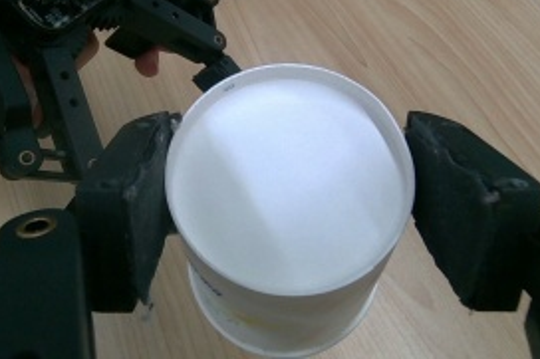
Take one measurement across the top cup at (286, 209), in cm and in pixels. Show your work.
Actual span ≈ 4.7 cm
Opposite edges: (184, 238), (414, 175)
Apparent span = √((414 - 184)² + (238 - 175)²) = 238 px
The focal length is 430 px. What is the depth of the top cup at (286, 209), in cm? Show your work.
Depth = focal length × actual span / apparent span = 430 × 4.7 / 238 = 8.5 cm
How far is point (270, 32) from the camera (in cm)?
35.8
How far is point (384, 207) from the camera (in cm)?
8.6
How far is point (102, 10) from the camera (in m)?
0.172
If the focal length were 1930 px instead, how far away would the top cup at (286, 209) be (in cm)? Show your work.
Depth = focal length × actual span / apparent span = 1930 × 4.7 / 238 = 38.1 cm
